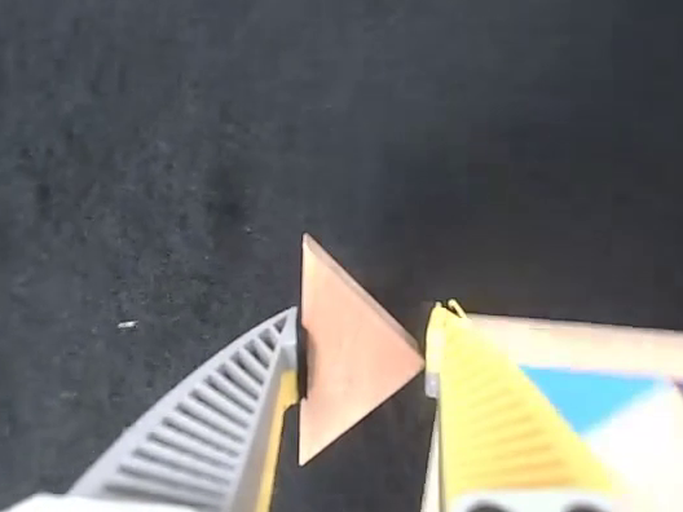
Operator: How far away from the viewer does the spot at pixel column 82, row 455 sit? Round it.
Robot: about 7 in
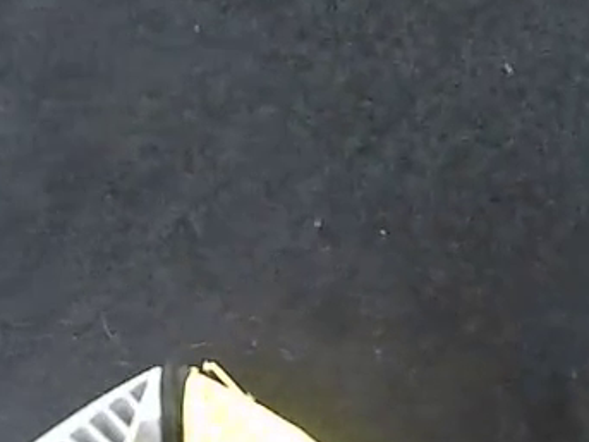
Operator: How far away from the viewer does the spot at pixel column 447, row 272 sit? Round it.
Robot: about 7 in
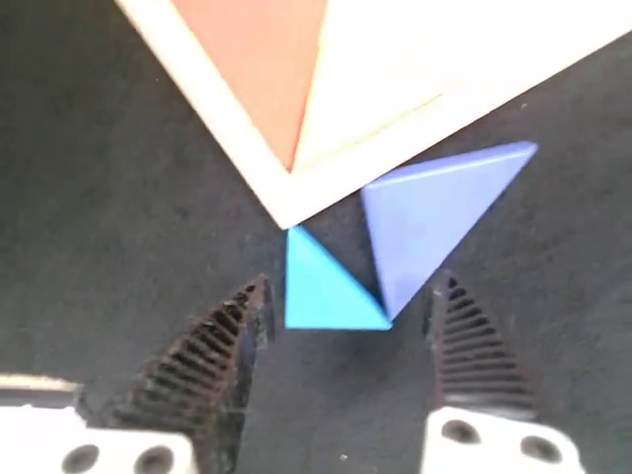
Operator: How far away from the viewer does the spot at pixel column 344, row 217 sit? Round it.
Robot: about 6 in
